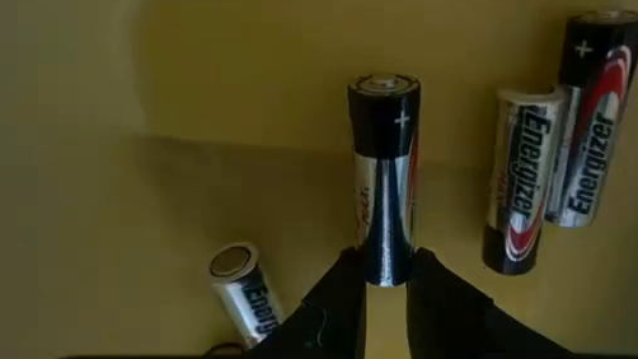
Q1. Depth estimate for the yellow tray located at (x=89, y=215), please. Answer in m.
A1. ~0.095m

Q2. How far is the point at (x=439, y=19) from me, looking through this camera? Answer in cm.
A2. ~8.1cm

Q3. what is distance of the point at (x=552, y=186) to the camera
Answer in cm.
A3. ~9.4cm

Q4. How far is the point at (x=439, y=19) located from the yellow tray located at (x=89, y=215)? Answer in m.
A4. ~0.086m

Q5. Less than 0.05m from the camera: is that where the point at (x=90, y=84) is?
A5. No

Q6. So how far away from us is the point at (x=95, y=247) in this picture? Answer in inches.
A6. ~3.9in

